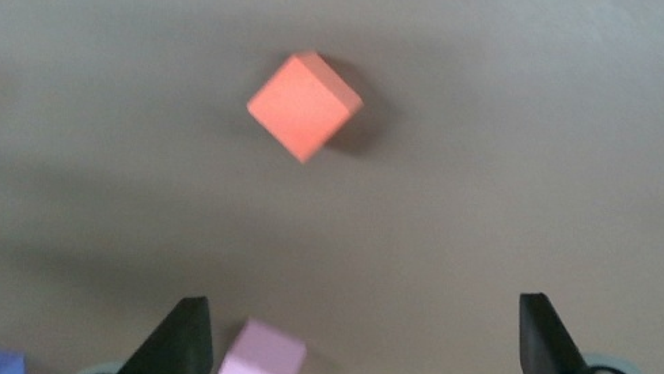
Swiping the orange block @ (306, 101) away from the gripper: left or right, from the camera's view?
left

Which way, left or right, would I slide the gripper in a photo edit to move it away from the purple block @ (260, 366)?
right

